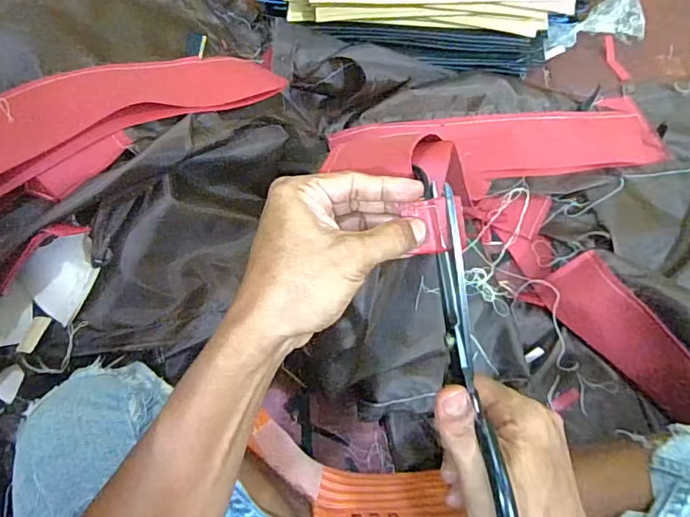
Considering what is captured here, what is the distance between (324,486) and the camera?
50.3 centimetres

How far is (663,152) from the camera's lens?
0.700 meters

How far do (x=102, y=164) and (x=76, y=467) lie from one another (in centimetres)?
22.2

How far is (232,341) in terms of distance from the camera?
26.3 centimetres

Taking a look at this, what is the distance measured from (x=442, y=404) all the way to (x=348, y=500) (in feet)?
0.864

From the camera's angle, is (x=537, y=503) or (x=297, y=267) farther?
(x=537, y=503)

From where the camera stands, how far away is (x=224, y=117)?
46.1 cm

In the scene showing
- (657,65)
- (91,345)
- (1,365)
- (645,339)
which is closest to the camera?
(91,345)

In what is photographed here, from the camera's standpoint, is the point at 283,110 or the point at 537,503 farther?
the point at 283,110

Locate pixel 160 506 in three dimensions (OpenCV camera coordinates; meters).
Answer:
(-0.098, 0.128, 0.267)

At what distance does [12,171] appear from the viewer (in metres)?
0.361

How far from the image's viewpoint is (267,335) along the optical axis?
10.39 inches

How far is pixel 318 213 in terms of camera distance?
28.5 centimetres

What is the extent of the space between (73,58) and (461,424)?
44.3cm

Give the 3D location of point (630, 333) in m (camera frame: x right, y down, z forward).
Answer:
(0.281, 0.072, 0.564)

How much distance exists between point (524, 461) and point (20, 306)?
0.395 metres

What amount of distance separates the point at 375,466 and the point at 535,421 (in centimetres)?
28.5

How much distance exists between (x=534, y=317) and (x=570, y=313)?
0.120 feet

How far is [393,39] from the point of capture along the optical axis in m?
0.648

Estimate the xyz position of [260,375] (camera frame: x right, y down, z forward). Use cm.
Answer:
(-4.7, 6.2, 27.6)

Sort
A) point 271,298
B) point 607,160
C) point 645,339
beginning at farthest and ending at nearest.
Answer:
point 607,160 → point 645,339 → point 271,298

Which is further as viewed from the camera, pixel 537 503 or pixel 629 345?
pixel 629 345

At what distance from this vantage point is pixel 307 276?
0.858 feet
